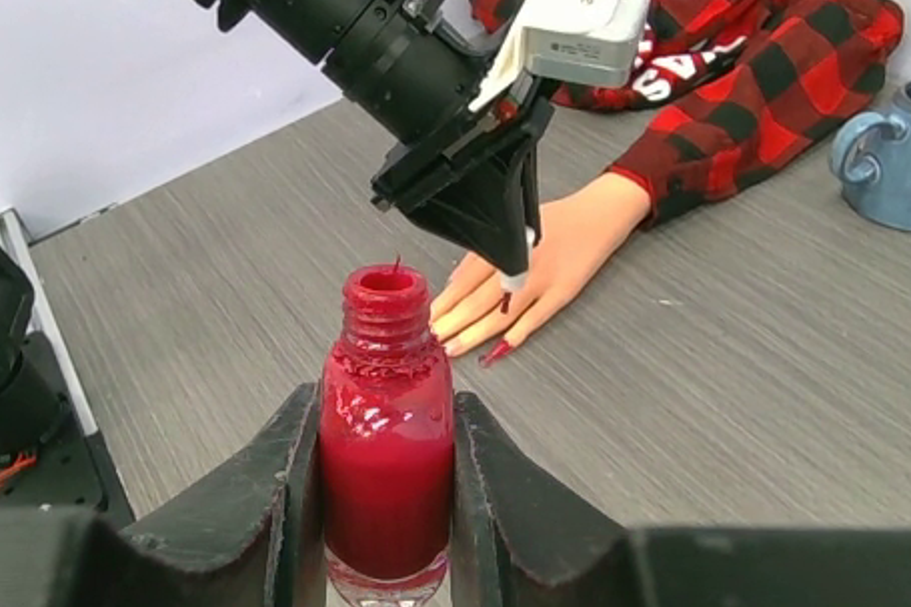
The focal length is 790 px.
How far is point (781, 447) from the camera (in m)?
0.447
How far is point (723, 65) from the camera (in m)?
0.691
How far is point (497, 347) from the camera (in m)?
0.532
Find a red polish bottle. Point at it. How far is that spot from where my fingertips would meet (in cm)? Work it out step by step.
Where the fingertips would meet: at (392, 408), depth ~ 14.9 cm
Red polish bottle: at (389, 375), depth ~ 10.8 cm
Ahead = object depth - fingertip depth = 10.8 - 14.9 = -4.1 cm
Right of the fingertips ~ 0.0 cm
Down from the fingertips ~ -0.9 cm
Total distance = sqrt(ahead**2 + right**2 + down**2) = sqrt((-4.1)**2 + 0.0**2 + (-0.9)**2) = 4.2 cm
